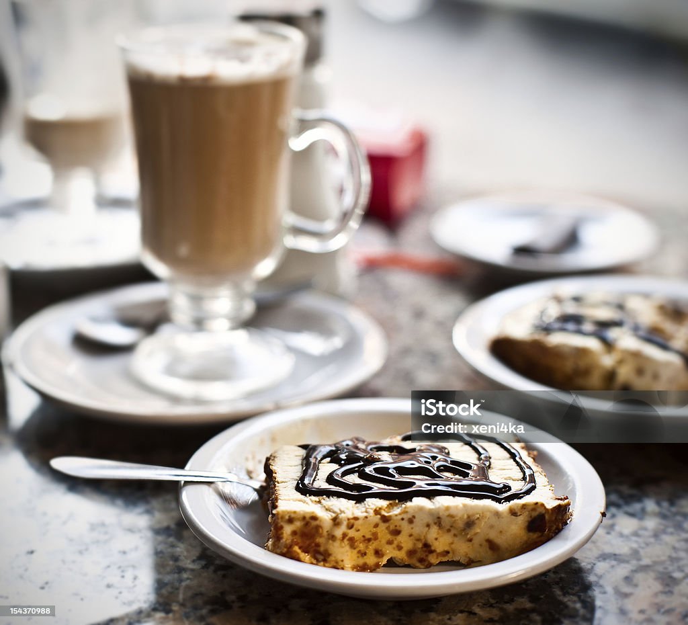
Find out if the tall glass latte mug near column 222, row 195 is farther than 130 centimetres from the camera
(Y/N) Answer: N
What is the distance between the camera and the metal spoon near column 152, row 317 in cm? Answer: 64.6 centimetres
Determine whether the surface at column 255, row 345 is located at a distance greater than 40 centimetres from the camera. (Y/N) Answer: Y
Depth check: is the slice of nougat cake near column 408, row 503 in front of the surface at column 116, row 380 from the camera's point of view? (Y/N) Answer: Y
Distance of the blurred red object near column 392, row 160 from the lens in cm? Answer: 78.2 centimetres
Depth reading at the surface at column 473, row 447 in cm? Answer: 47.9 centimetres
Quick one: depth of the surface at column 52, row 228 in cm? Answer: 71.6 centimetres
